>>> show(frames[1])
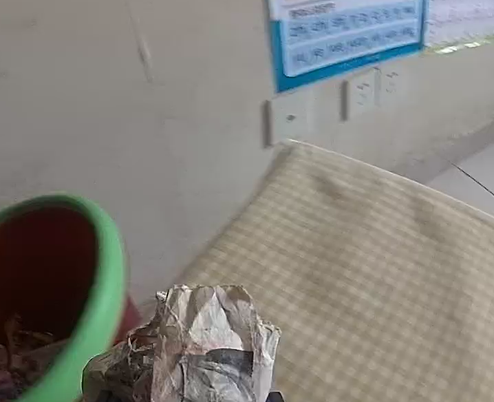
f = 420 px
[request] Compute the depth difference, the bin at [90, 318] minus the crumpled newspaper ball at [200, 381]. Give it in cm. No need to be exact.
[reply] 16 cm.
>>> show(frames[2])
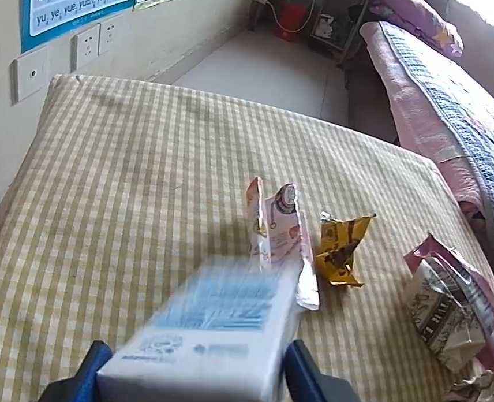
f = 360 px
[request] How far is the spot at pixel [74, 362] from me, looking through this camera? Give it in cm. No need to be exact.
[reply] 16 cm.
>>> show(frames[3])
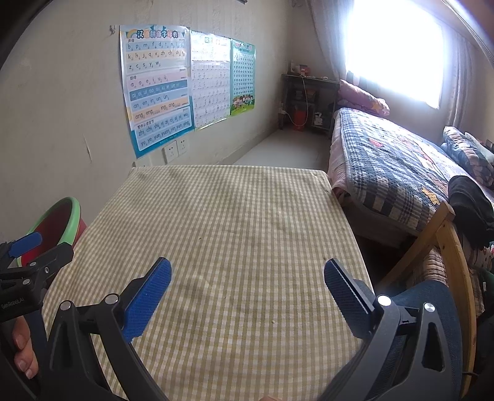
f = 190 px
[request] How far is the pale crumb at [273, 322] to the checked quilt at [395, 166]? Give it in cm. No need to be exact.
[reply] 59 cm.
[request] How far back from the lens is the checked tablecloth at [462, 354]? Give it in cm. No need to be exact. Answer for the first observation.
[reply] 26 cm.
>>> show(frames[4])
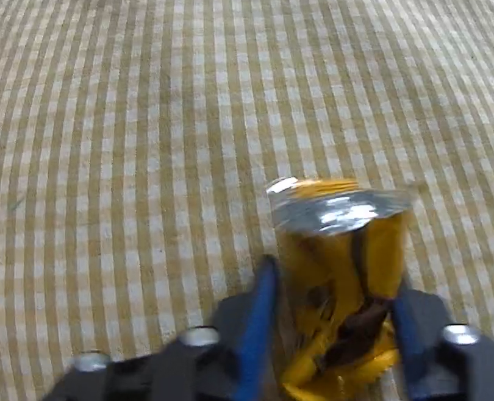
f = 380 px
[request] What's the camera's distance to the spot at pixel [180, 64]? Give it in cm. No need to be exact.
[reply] 16 cm.
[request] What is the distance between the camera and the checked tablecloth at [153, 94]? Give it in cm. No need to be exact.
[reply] 16 cm.
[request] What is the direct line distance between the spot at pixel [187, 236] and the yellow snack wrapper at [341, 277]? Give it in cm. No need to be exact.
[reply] 6 cm.
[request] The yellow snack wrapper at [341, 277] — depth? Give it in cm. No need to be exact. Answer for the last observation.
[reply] 10 cm.
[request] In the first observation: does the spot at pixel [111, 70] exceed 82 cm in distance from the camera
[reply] No.
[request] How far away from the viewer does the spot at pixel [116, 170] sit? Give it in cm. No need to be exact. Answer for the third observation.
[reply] 61 cm.
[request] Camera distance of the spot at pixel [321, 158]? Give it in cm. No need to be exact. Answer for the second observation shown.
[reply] 39 cm.
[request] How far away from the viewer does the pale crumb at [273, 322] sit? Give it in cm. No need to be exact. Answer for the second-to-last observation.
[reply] 20 cm.
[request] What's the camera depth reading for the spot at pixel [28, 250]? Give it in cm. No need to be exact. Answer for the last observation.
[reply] 13 cm.
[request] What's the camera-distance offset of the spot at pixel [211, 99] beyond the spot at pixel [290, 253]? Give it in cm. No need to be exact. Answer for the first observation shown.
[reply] 26 cm.
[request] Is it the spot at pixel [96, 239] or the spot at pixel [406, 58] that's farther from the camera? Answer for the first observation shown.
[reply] The spot at pixel [406, 58].
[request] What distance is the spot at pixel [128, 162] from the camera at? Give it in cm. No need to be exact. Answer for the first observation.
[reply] 58 cm.
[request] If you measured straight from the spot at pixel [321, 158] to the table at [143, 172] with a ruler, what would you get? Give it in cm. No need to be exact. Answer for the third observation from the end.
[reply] 20 cm.
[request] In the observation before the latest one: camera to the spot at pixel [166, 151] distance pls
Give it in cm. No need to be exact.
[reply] 83 cm.
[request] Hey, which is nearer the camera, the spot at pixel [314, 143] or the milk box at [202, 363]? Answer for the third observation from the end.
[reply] The milk box at [202, 363].
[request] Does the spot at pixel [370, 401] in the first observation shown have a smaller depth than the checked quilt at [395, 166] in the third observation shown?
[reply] Yes.
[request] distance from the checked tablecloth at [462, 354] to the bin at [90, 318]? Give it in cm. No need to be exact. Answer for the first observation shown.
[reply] 26 cm.
